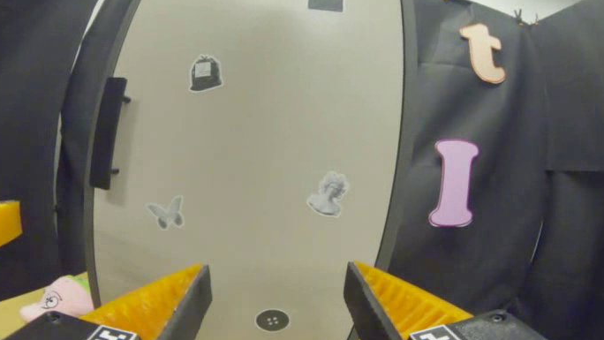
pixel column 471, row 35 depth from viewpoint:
751 mm.
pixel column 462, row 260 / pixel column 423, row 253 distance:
143 mm.
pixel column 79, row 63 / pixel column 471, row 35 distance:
1452 mm.
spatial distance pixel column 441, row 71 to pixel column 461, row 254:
624 mm.
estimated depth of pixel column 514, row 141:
719 mm.
